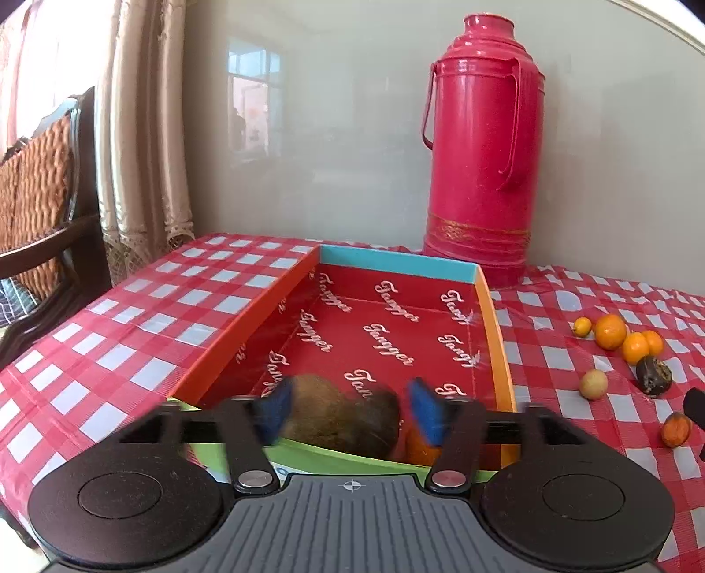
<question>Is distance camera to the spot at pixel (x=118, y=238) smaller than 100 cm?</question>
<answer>yes</answer>
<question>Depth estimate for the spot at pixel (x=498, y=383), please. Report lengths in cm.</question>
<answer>roughly 17.1 cm</answer>
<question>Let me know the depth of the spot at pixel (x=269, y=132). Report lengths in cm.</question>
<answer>roughly 51.0 cm</answer>
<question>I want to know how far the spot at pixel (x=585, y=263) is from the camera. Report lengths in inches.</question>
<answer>roughly 18.3 in</answer>
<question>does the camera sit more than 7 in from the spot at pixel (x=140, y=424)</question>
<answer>no</answer>
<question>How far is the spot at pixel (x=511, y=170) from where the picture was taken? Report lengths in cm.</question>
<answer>roughly 30.0 cm</answer>
